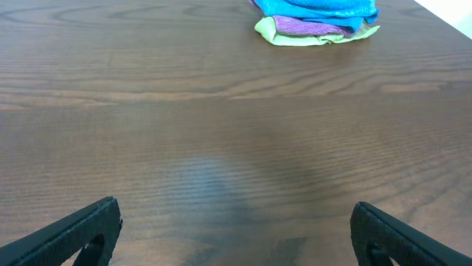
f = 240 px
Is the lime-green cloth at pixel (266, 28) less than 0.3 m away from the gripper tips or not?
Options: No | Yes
No
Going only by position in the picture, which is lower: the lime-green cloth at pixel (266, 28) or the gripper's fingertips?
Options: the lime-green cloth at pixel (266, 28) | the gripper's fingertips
the gripper's fingertips
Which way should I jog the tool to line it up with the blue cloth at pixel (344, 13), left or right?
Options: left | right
right
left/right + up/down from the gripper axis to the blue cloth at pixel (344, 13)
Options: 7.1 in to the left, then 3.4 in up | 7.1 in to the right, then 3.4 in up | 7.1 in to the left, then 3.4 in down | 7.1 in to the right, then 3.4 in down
7.1 in to the right, then 3.4 in up
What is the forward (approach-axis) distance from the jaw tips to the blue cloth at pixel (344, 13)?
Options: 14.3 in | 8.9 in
14.3 in
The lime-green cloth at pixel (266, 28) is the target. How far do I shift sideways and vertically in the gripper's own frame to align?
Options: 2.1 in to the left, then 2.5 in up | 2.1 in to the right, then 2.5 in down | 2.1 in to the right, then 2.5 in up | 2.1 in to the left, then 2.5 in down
2.1 in to the right, then 2.5 in up
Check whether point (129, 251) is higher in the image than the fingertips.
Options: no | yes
no
